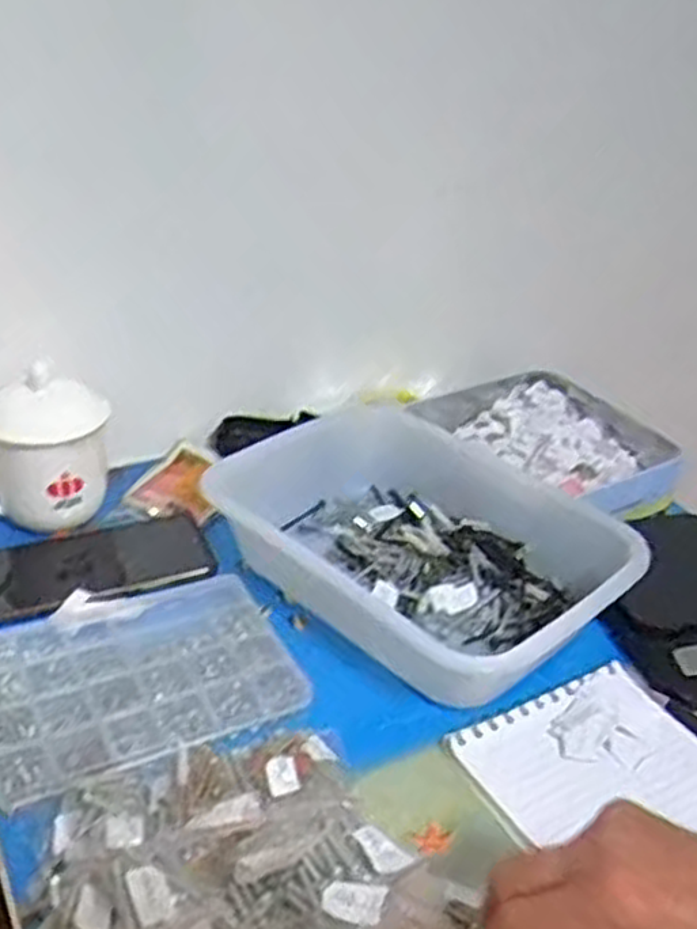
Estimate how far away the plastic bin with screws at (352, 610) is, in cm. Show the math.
Endpoints: (255, 443), (553, 654)
Real size ≈ 26.7 cm
Size in pixels = sqrt((553 - 255)^2 + (654 - 443)^2) = 365 px
Focal length ≈ 960 px
Distance from the camera = focal length * real size / size in pixels = 960 * 26.7 / 365 = 70.2 cm
